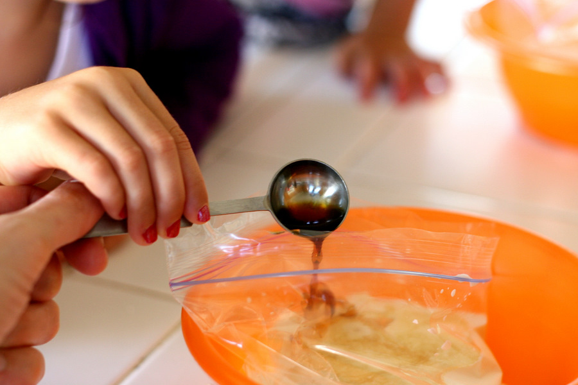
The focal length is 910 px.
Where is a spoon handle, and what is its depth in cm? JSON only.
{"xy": [214, 209], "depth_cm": 45.3}
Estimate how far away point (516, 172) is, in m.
0.68
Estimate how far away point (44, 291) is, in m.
0.43
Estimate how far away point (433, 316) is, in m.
0.48
